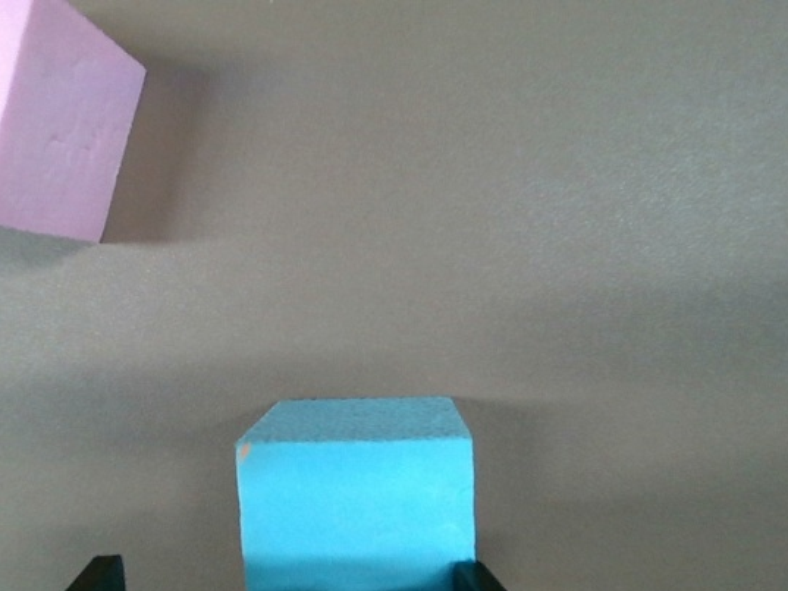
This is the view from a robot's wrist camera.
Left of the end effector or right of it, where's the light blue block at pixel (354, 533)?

Right.

